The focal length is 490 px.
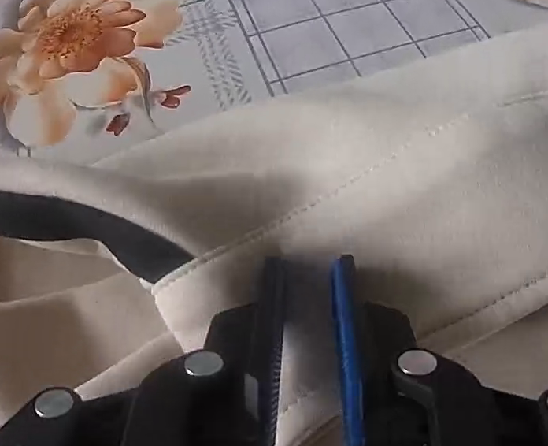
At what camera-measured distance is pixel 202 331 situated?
0.382ft

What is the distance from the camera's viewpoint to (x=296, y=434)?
0.110m

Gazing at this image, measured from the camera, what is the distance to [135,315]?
5.32 inches

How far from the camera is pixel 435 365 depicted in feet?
0.264

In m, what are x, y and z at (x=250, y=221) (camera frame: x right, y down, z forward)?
(-0.006, 0.000, 0.129)

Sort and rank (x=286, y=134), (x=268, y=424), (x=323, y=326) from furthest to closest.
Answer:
(x=286, y=134), (x=323, y=326), (x=268, y=424)

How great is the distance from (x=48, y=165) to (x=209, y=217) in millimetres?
48

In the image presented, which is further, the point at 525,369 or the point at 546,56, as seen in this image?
the point at 546,56

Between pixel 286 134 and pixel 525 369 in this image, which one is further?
pixel 286 134

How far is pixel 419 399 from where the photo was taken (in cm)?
7.6

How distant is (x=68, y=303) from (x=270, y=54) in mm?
125

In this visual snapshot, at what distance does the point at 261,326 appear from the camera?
0.318ft

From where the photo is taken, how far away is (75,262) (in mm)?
145

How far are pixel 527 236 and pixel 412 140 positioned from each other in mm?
43

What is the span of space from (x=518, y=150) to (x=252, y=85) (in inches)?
4.12

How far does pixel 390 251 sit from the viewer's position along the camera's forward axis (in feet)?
0.398

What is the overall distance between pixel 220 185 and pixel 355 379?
0.231 ft

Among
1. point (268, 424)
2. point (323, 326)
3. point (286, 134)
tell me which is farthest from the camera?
point (286, 134)

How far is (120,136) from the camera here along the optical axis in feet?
0.585

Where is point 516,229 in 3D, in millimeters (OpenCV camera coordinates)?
(64, 3, 118)

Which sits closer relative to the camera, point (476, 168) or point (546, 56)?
point (476, 168)

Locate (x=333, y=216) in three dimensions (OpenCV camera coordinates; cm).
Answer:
(1.6, -0.2, 12.7)
